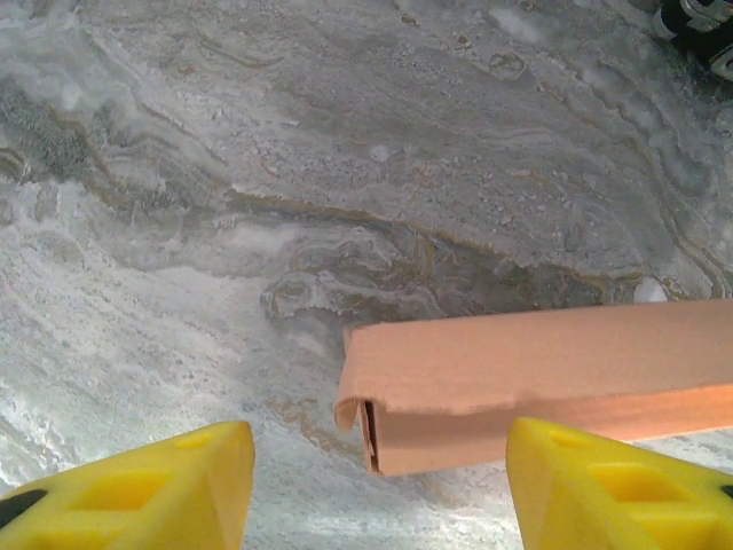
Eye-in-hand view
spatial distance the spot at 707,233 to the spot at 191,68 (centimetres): 31.9
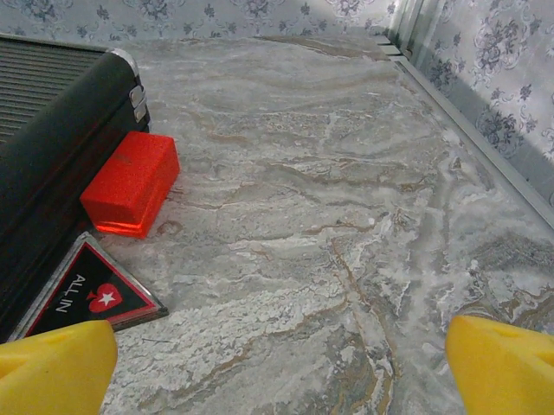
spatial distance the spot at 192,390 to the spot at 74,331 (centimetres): 8.0
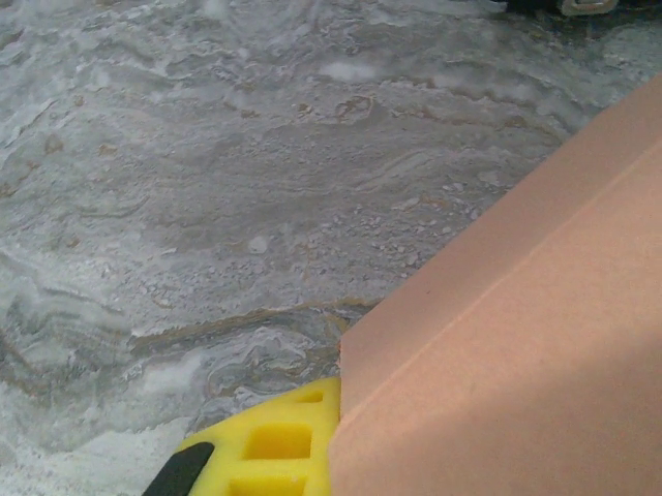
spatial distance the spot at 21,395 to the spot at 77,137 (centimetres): 16.1
